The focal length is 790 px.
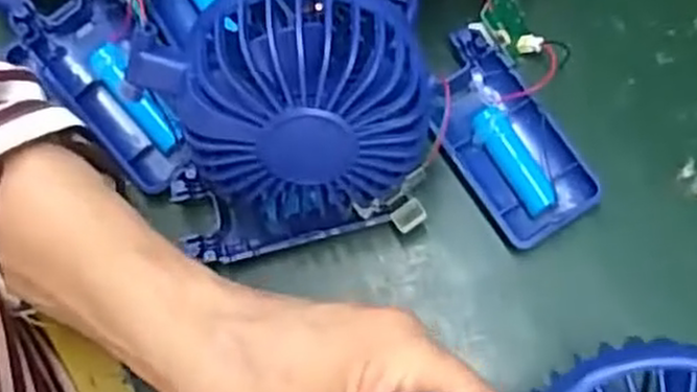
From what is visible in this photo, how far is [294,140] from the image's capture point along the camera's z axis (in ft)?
0.871

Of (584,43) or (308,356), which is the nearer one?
(308,356)

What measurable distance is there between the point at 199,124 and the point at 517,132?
137 millimetres

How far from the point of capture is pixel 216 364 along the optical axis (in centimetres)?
22.9

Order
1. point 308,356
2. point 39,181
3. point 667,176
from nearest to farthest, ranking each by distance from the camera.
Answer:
point 308,356, point 39,181, point 667,176

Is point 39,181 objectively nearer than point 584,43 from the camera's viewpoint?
Yes

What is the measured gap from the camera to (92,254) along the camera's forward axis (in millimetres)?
254

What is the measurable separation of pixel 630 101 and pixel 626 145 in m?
0.020

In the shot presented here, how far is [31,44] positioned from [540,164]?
215mm

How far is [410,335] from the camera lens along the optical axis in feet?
0.802

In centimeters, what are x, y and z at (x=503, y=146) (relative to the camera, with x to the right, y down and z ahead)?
(6.4, -2.0, 32.4)

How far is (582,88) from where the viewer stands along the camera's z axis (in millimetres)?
339

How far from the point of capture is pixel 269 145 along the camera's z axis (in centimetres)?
26.7

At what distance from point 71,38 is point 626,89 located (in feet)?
0.787

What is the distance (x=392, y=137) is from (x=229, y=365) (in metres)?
0.093

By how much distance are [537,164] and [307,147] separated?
0.108 m

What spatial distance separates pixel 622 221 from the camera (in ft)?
1.072

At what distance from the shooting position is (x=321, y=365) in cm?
23.3

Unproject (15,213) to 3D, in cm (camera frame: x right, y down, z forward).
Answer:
(-10.5, 0.6, 26.2)

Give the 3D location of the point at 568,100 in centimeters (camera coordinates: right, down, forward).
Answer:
(9.6, -4.1, 33.7)

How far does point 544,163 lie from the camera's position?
325 mm

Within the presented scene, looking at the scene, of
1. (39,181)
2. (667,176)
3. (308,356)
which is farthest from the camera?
(667,176)
